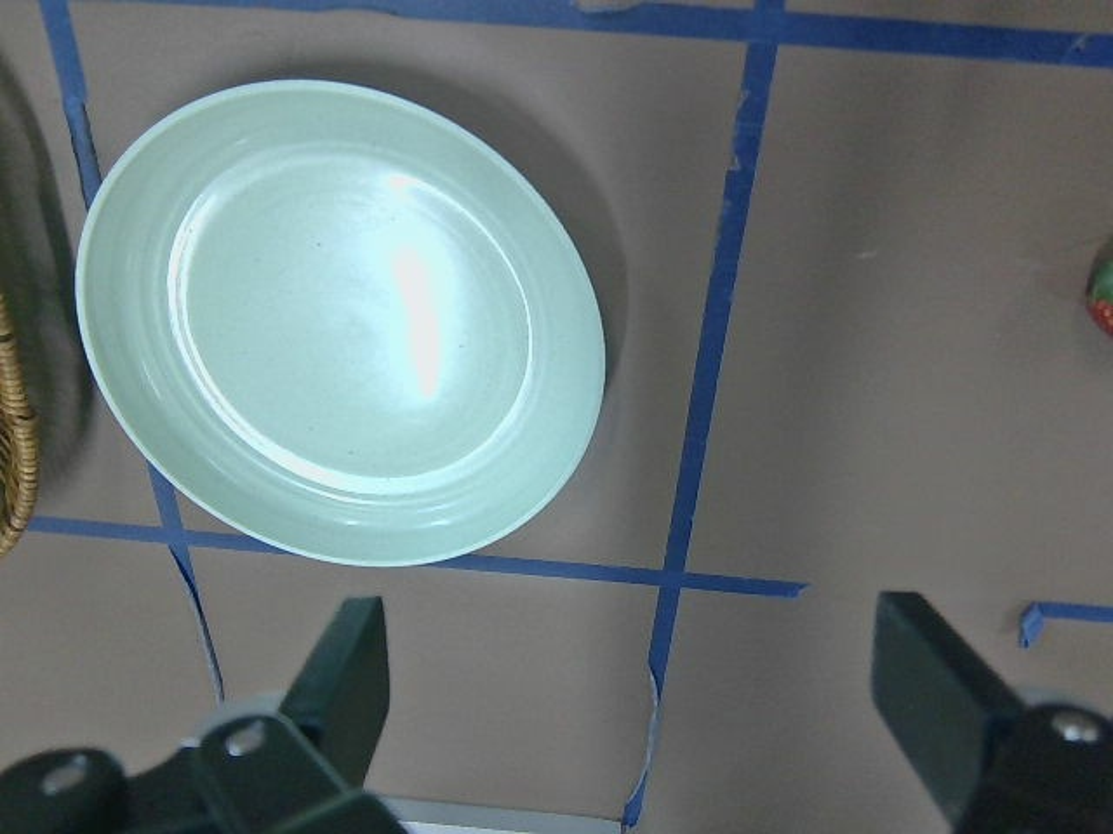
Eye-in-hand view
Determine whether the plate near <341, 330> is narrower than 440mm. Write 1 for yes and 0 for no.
1
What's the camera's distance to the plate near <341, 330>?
Roughly 317mm from the viewpoint.
